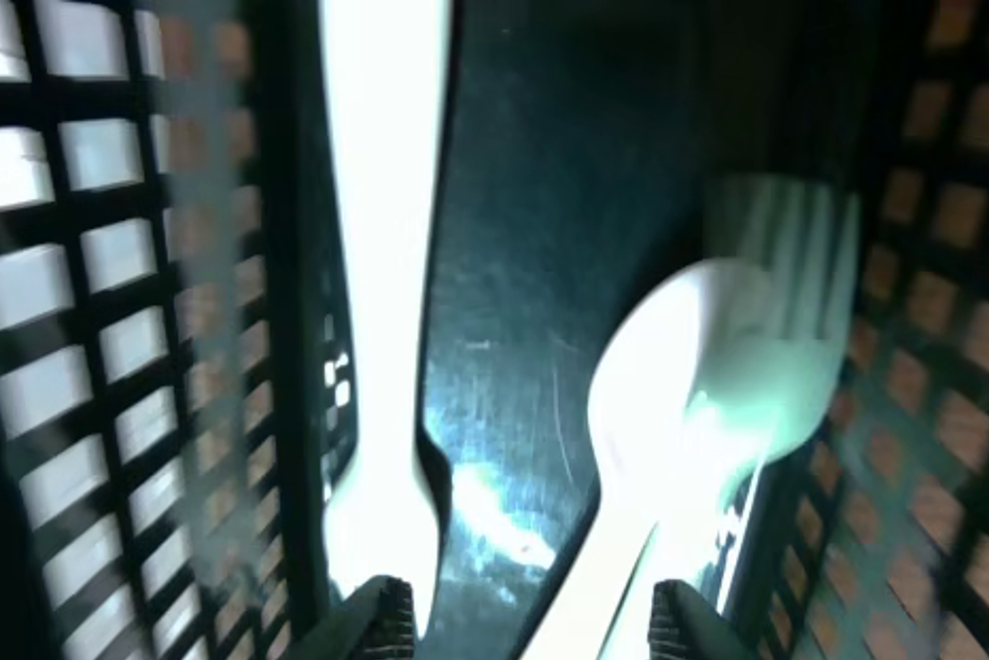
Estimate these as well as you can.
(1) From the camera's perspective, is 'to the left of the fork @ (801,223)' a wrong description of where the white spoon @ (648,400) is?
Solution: No
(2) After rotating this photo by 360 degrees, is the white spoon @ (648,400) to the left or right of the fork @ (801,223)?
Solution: Left
